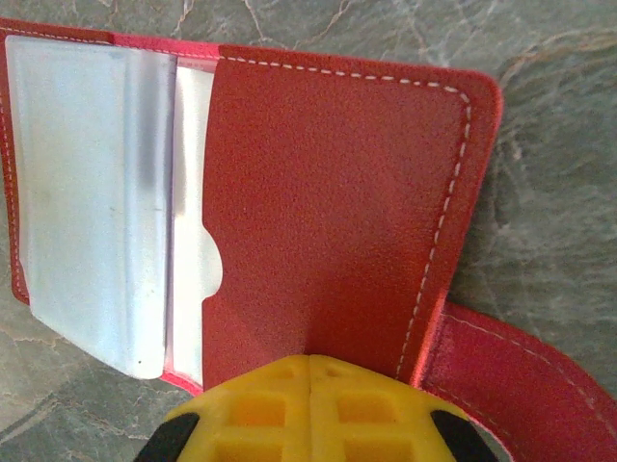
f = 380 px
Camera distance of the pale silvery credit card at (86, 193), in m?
Around 0.106 m
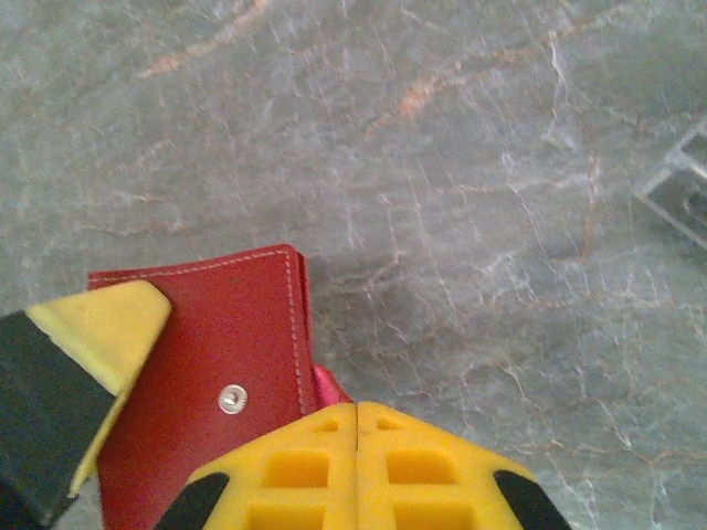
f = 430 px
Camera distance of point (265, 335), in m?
Around 0.129 m
